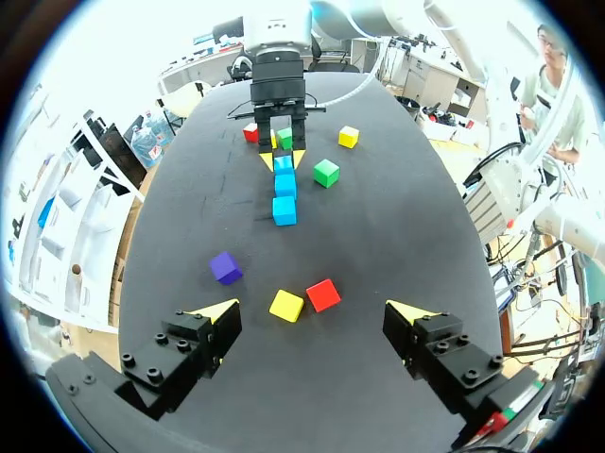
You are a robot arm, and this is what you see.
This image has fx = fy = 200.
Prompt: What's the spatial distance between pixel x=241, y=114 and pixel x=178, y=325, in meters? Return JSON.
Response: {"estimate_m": 0.291}

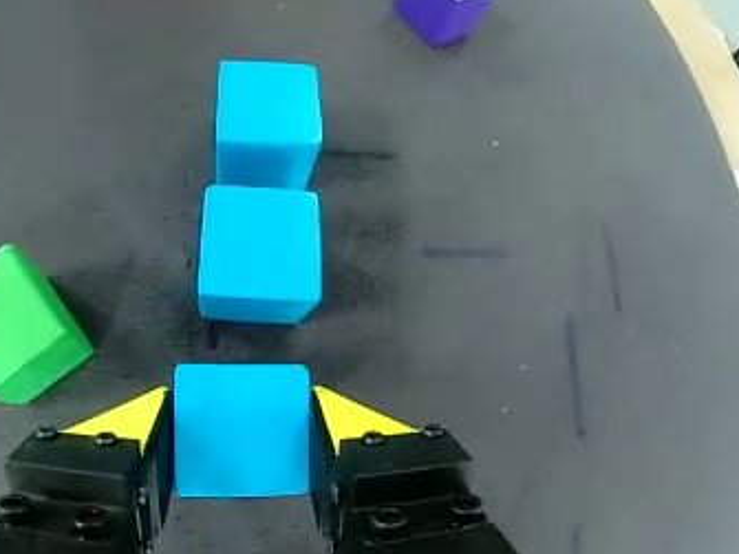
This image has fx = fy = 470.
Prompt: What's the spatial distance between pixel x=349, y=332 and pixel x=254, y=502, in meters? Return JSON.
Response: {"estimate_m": 0.058}

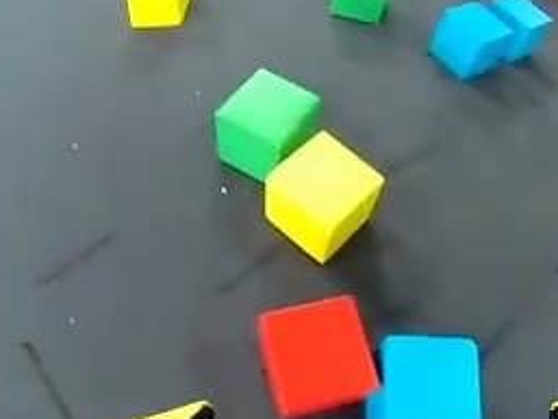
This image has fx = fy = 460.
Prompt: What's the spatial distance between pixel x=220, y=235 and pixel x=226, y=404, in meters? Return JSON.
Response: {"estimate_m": 0.064}

